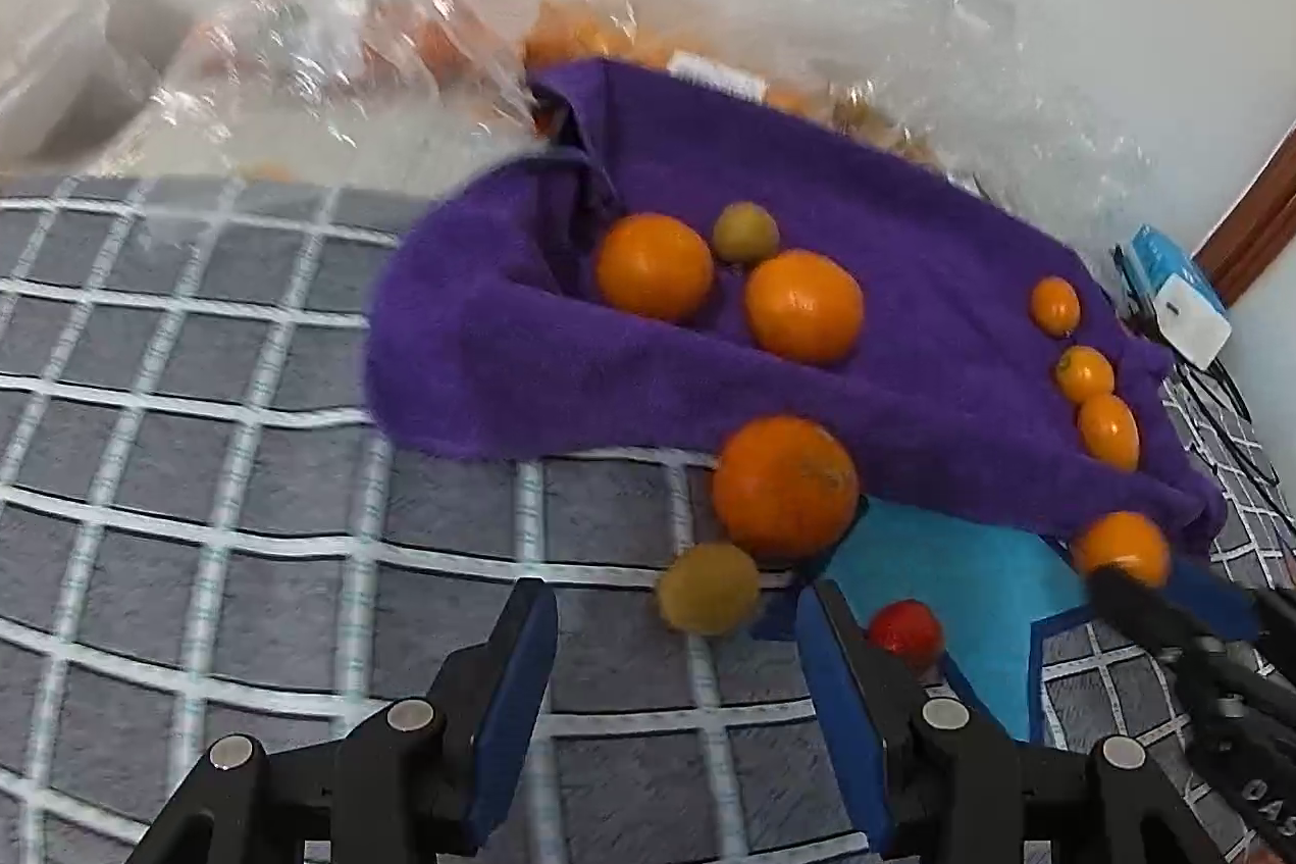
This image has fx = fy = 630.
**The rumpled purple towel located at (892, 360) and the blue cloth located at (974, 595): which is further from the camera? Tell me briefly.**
I'd go with the rumpled purple towel.

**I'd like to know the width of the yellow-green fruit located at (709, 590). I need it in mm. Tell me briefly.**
Something like 27mm.

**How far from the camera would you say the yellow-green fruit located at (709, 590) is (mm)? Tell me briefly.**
148mm.

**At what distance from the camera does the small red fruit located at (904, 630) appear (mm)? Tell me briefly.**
Maybe 159mm.

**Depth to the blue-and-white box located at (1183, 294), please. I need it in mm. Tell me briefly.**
Roughly 407mm from the viewpoint.

